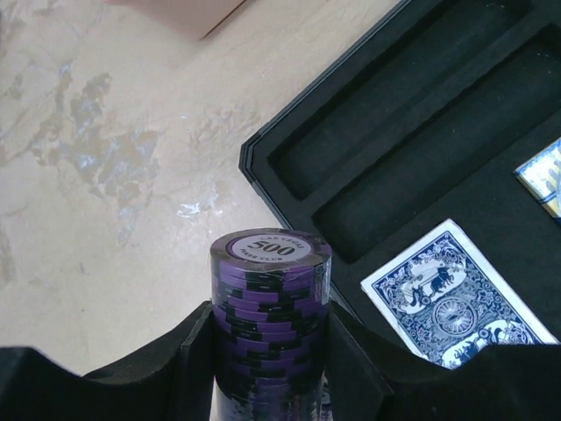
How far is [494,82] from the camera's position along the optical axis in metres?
0.23

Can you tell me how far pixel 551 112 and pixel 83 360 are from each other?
443 millimetres

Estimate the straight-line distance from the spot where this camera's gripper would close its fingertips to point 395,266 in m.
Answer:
0.11

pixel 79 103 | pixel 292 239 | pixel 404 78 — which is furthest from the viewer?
pixel 79 103

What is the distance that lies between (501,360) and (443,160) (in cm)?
22.4

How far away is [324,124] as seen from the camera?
10.64 inches

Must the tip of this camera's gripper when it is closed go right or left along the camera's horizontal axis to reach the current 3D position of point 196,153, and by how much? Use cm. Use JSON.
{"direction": "left", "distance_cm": 7.1}

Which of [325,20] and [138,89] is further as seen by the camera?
[138,89]

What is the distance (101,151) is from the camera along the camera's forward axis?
1.229 ft

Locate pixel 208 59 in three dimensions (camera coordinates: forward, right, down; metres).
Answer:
(0.336, -0.064, -0.134)

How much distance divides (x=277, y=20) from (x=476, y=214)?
0.22m

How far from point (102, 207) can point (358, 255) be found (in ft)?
0.86

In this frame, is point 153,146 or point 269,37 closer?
point 269,37

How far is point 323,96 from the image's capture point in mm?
249

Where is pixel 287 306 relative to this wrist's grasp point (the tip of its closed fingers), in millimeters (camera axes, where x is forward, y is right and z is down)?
(-38, 6, -11)

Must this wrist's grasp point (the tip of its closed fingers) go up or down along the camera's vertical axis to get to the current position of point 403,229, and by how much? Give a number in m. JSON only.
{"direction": "up", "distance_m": 0.027}

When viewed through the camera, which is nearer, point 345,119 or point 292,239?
point 292,239

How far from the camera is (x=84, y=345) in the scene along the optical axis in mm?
378

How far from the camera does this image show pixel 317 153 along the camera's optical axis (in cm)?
27.2

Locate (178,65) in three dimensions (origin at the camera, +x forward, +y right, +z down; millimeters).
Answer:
(346, -93, -132)

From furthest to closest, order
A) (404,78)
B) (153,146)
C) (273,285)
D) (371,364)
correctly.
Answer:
(153,146) → (404,78) → (273,285) → (371,364)

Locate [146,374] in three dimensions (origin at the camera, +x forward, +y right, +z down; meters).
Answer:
(0.068, -0.024, 0.030)

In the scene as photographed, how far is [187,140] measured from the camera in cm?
34.2

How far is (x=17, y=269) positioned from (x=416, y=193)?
418mm

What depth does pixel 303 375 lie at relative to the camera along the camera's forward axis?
116 mm

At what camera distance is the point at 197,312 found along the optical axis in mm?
123

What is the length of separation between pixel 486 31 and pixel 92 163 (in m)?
0.35
